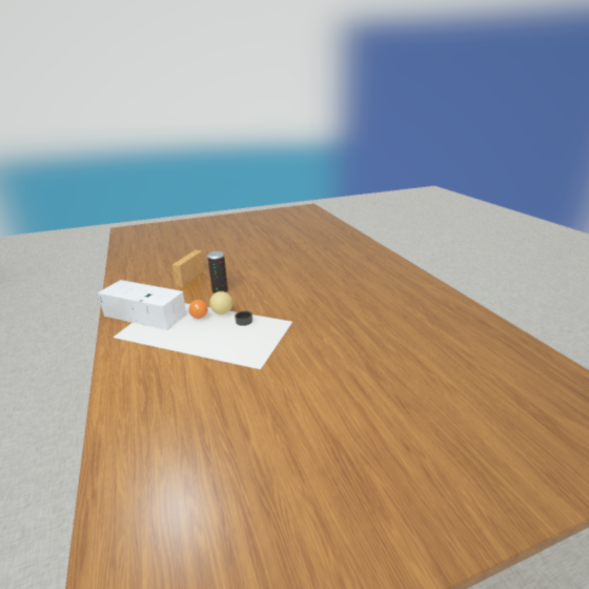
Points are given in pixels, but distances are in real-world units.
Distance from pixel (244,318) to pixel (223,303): 3 inches
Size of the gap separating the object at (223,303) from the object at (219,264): 3 inches
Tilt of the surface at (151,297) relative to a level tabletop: 0 degrees
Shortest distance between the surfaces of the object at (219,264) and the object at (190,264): 4 inches
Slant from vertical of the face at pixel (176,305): 0 degrees
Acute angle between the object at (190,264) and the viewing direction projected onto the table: 20 degrees
